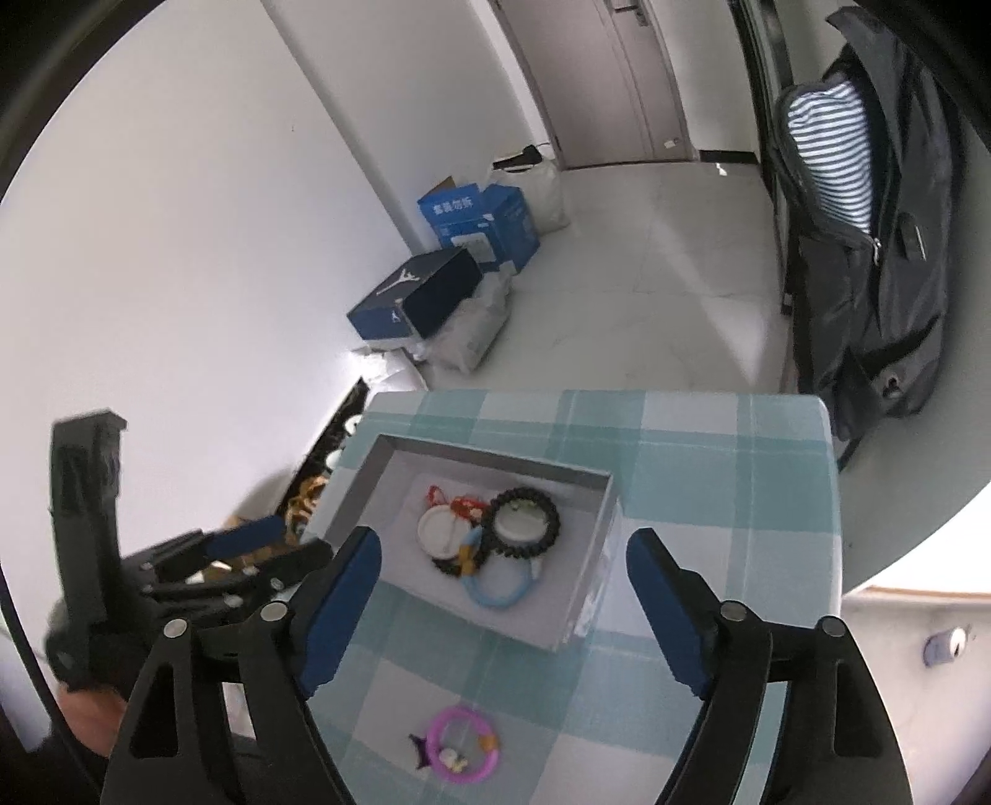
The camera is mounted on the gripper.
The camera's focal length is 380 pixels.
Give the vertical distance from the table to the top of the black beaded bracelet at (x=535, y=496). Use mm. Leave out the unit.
29

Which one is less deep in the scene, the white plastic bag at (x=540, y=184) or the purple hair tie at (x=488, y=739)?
purple hair tie

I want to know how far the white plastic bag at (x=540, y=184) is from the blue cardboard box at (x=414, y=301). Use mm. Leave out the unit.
770

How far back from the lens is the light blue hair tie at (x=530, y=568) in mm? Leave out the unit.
235

